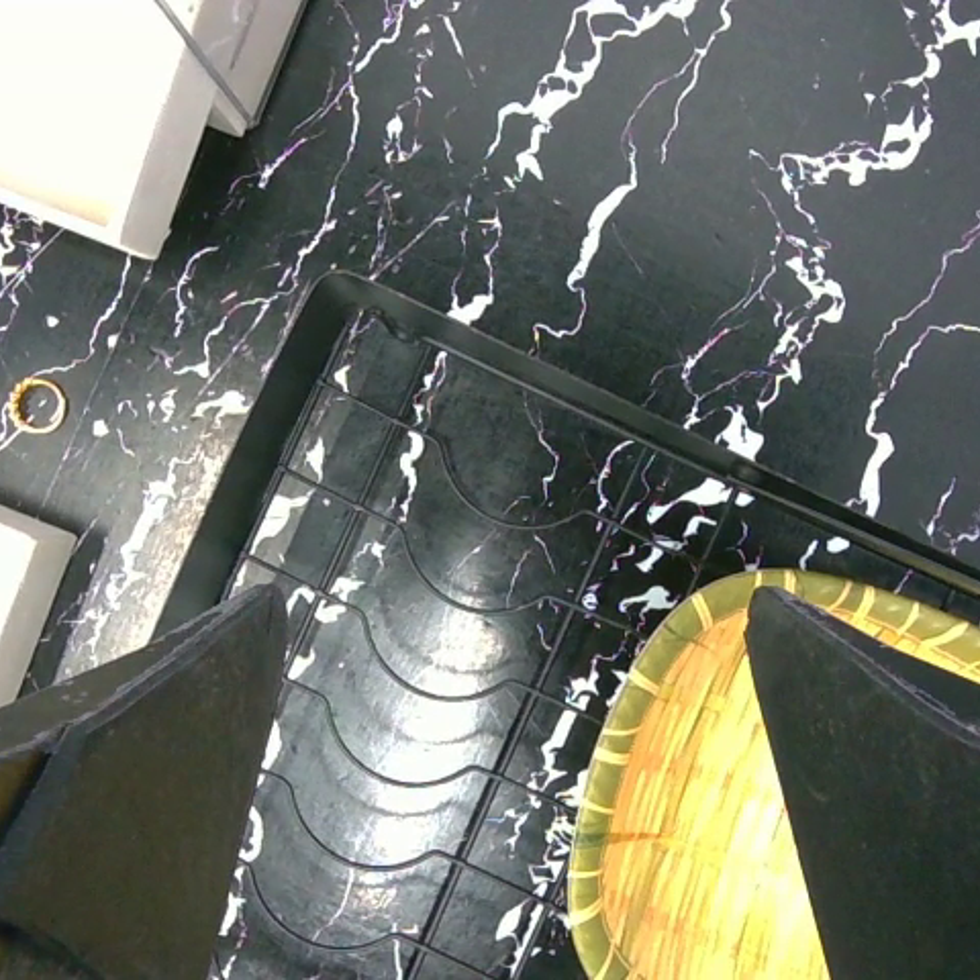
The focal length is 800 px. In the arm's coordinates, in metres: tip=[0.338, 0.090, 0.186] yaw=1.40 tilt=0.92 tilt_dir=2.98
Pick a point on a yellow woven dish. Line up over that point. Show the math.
Yellow woven dish: at (684, 868)
Going straight down, the gripper lands at: (524, 566)
Error right in the image ≈ 0.056 m
Error up in the image ≈ -0.108 m
Image right, in the arm's axes = (cos(yaw), sin(yaw)) = (cos(1.40), sin(1.40)) = (0.170, 0.985)
Image up, in the arm's axes = (-sin(yaw), cos(yaw)) = (-0.985, 0.170)
Move = error right * image right + error up * image up = 0.056 * (0.170, 0.985) + (-0.108) * (-0.985, 0.170) = (0.116, 0.037) m
New position = tip + move = (0.338, 0.090) + (0.116, 0.037) = (0.454, 0.127) m
Length of the move = sqrt(0.116^2 + 0.037^2) = 0.122 m
Lined up before moving (within 0.02 m)? 0.122 >= 0.02, so no
